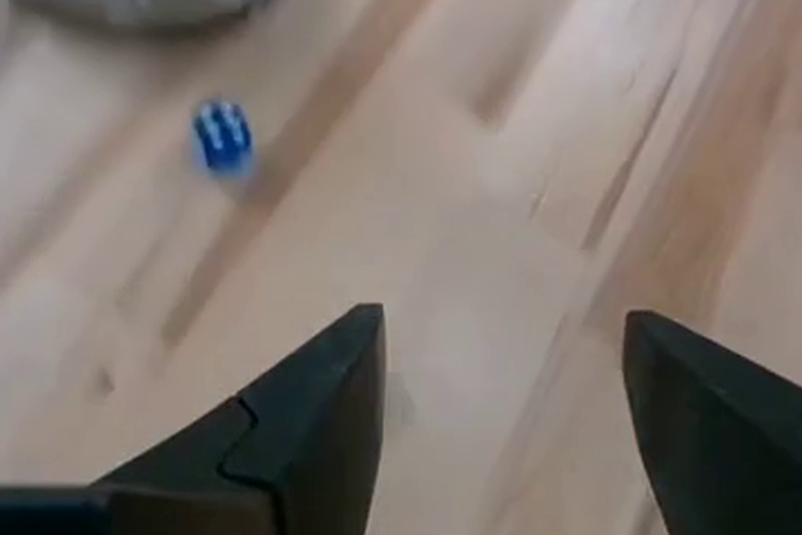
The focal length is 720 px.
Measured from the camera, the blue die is 20 cm away.
